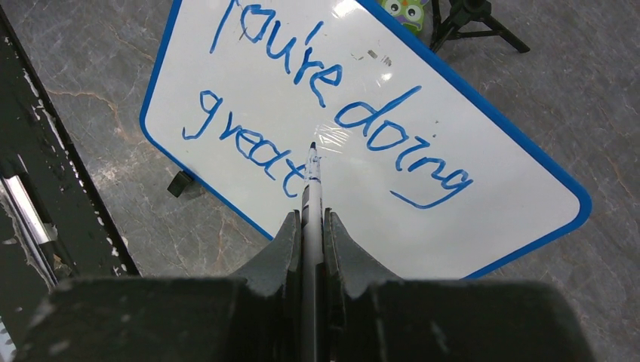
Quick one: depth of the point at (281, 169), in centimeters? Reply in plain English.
The point at (281, 169) lies at roughly 26.3 centimeters from the camera.
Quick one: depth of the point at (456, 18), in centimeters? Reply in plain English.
The point at (456, 18) lies at roughly 29.6 centimeters from the camera.
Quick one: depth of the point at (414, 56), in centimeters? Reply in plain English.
The point at (414, 56) lies at roughly 18.9 centimeters from the camera.
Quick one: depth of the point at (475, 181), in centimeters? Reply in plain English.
The point at (475, 181) lies at roughly 21.3 centimeters from the camera.
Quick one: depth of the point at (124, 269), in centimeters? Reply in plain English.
The point at (124, 269) lies at roughly 31.4 centimeters from the camera.
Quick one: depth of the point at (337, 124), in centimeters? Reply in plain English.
The point at (337, 124) lies at roughly 22.7 centimeters from the camera.
